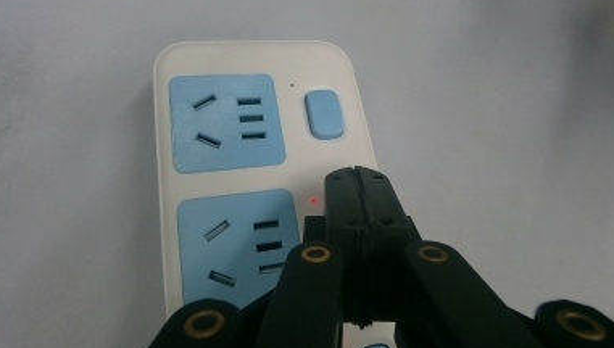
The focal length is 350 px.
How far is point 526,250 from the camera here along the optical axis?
0.499 feet

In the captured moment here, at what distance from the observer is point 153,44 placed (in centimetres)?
15.3

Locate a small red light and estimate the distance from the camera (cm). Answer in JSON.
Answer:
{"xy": [313, 200], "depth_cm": 11.2}

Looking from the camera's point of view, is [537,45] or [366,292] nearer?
[366,292]

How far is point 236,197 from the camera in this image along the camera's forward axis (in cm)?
10.8

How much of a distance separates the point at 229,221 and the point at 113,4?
0.392 feet

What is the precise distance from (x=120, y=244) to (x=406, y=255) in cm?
10.3

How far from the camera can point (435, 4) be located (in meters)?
0.19

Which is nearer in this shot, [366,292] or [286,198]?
[366,292]

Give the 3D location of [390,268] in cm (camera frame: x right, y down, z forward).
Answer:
(1.8, 2.0, 7.5)

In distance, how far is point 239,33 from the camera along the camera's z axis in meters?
0.16

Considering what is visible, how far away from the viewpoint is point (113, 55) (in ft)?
0.49

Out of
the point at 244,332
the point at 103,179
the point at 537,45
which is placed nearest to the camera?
the point at 244,332

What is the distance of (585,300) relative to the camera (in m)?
0.15

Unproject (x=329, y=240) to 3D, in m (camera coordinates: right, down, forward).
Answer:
(0.005, 0.015, 0.077)

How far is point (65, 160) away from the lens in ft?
0.43

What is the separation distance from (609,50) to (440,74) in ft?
0.40

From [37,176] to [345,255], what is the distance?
11.8cm
